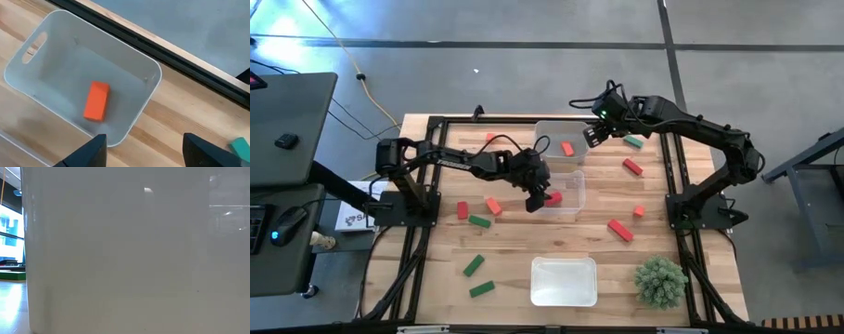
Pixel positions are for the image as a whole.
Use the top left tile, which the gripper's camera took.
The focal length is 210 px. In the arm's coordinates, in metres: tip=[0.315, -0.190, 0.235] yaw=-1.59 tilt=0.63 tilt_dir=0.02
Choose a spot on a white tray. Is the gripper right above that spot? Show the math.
White tray: pixel (27, 73)
Going straight down, the gripper lands at: (138, 156)
Gap right in the image ≈ -0.180 m
Gap up in the image ≈ 0.130 m
Image right, in the arm's axes = (cos(yaw), sin(yaw)) = (cos(-1.59), sin(-1.59)) = (-0.019, -1.000)
Image up, in the arm's axes = (-sin(yaw), cos(yaw)) = (1.000, -0.019)
Move = gap right * image right + gap up * image up = -0.180 * (-0.019, -1.000) + 0.130 * (1.000, -0.019) = (0.133, 0.178) m
Target = tip + move = (0.315, -0.190) + (0.133, 0.178) = (0.448, -0.012) m
Length of the move = sqrt(0.133^2 + 0.178^2) = 0.222 m
Lined up (within 0.02 m)? 0.222 >= 0.02, so no
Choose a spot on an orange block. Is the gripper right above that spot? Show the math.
Orange block: pixel (96, 100)
Going straight down, the gripper lands at: (138, 156)
Gap right in the image ≈ -0.067 m
Gap up in the image ≈ 0.086 m
Image right, in the arm's axes = (cos(yaw), sin(yaw)) = (cos(-1.59), sin(-1.59)) = (-0.019, -1.000)
Image up, in the arm's axes = (-sin(yaw), cos(yaw)) = (1.000, -0.019)
Move = gap right * image right + gap up * image up = -0.067 * (-0.019, -1.000) + 0.086 * (1.000, -0.019) = (0.087, 0.065) m
Target = tip + move = (0.315, -0.190) + (0.087, 0.065) = (0.402, -0.125) m
Length of the move = sqrt(0.087^2 + 0.065^2) = 0.109 m
Lined up (within 0.02 m)? 0.109 >= 0.02, so no
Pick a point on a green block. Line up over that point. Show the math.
Green block: pixel (245, 151)
Going straight down, the gripper lands at: (138, 156)
Gap right in the image ≈ 0.171 m
Gap up in the image ≈ 0.007 m
Image right, in the arm's axes = (cos(yaw), sin(yaw)) = (cos(-1.59), sin(-1.59)) = (-0.019, -1.000)
Image up, in the arm's axes = (-sin(yaw), cos(yaw)) = (1.000, -0.019)
Move = gap right * image right + gap up * image up = 0.171 * (-0.019, -1.000) + 0.007 * (1.000, -0.019) = (0.004, -0.171) m
Target = tip + move = (0.315, -0.190) + (0.004, -0.171) = (0.319, -0.361) m
Length of the move = sqrt(0.004^2 + (-0.171)^2) = 0.171 m
Lined up already (within 0.02 m)? 0.171 >= 0.02, so no
